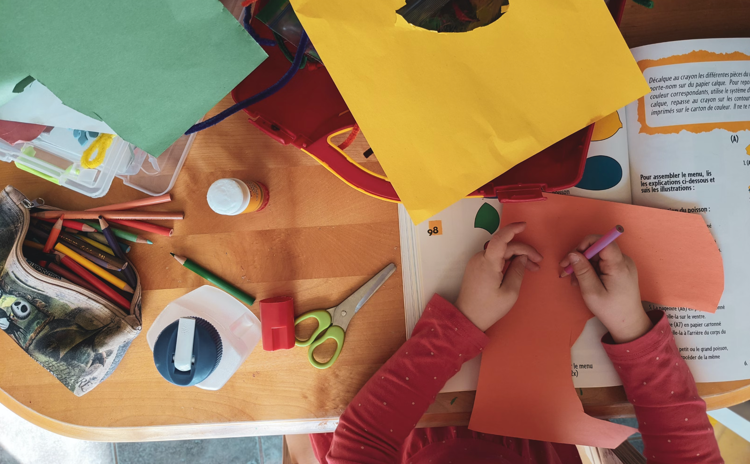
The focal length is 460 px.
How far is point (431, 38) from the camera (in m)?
0.314
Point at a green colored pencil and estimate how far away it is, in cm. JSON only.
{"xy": [215, 280], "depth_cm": 46.4}
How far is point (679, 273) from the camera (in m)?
0.450
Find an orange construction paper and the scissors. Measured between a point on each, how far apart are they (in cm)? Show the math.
Orange construction paper: at (563, 314), depth ≈ 45.5 cm
Scissors: at (339, 318), depth ≈ 46.1 cm
Difference across the image ≈ 22.1 cm
Depth difference = 46.1 − 45.5 = 0.6 cm
Straight-line distance = √(difference across the image² + depth difference²) = √(22.1² + 0.6²) = 22.1 cm
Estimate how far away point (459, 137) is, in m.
0.331
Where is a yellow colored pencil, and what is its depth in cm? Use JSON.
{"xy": [94, 268], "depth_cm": 46.0}
